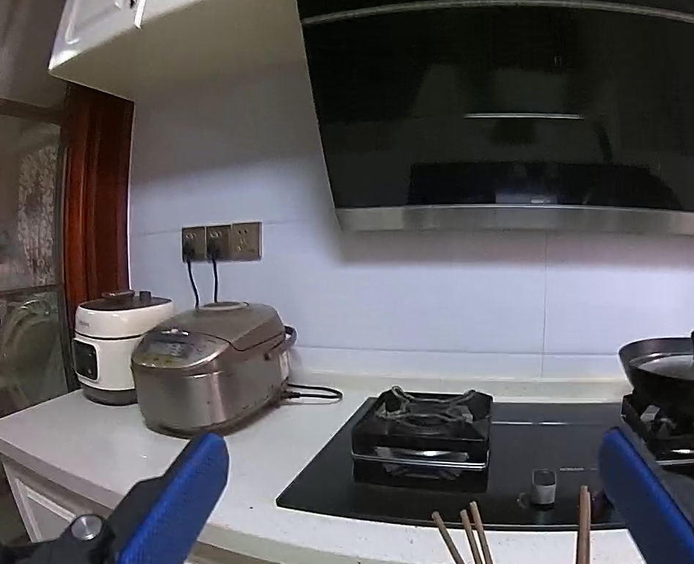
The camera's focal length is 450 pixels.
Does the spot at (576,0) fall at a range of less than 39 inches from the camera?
yes

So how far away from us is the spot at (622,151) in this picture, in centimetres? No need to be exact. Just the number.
68

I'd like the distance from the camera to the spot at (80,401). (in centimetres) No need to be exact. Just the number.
96

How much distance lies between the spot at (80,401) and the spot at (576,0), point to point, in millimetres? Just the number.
1345

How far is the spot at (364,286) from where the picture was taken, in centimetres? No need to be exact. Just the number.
104

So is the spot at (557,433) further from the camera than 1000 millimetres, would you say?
no

